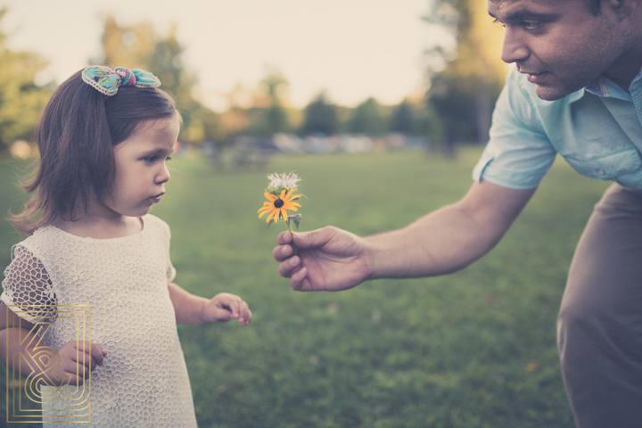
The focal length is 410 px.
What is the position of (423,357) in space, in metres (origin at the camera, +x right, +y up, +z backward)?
(0.76, -1.07, -3.10)

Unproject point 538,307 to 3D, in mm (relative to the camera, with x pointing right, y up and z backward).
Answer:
(1988, -853, -3793)

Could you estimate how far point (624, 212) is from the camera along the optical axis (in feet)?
6.24

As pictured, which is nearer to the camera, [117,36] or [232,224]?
[232,224]

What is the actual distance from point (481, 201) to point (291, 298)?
253 cm

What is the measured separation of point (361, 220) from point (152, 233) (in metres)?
5.70

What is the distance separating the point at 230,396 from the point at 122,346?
135 cm

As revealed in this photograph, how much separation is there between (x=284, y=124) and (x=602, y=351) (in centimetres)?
4123

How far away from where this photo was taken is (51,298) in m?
1.45

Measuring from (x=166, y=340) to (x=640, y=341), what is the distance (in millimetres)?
1894

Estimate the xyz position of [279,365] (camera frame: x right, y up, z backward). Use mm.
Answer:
(-302, -1100, -3014)

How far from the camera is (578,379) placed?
1787 mm

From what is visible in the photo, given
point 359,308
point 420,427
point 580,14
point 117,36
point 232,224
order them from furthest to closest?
point 117,36, point 232,224, point 359,308, point 420,427, point 580,14

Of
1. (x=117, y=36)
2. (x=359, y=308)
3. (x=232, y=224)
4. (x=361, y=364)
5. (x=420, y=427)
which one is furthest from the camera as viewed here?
(x=117, y=36)

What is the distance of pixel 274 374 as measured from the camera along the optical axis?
2.88 metres

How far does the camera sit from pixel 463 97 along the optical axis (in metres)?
40.7

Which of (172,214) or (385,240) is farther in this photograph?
(172,214)

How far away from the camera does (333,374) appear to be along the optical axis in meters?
2.88

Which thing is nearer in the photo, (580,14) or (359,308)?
(580,14)

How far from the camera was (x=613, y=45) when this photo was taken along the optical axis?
1.46m

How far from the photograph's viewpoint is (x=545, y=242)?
5797mm

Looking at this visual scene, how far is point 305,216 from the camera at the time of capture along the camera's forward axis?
7.84 metres

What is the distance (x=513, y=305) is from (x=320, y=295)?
6.06 ft
